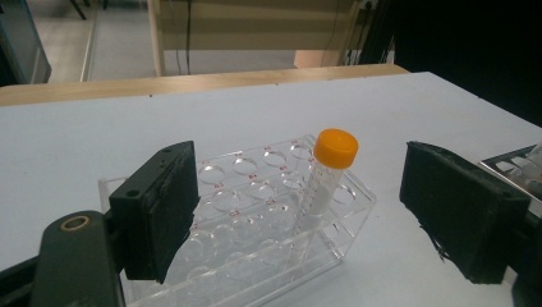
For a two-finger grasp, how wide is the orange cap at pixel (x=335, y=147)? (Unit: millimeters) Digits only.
20
